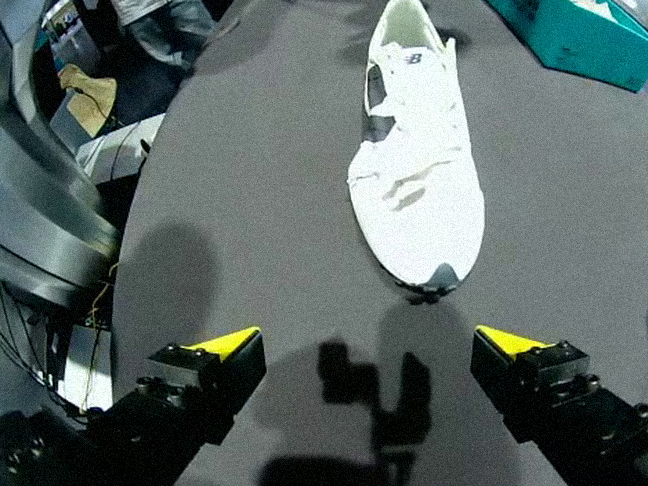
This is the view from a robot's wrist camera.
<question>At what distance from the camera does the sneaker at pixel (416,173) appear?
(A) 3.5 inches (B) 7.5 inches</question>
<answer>B</answer>
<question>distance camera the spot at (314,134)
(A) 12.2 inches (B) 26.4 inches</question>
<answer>A</answer>
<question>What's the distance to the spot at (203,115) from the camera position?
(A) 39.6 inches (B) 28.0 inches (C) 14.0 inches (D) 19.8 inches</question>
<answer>C</answer>
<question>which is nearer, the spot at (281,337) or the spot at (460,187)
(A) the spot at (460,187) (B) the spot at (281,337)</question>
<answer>A</answer>
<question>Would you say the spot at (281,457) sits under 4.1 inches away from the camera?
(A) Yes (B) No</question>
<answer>B</answer>
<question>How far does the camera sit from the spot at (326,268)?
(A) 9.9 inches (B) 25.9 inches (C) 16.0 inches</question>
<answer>A</answer>
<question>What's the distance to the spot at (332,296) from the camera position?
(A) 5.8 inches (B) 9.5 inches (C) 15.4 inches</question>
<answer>B</answer>
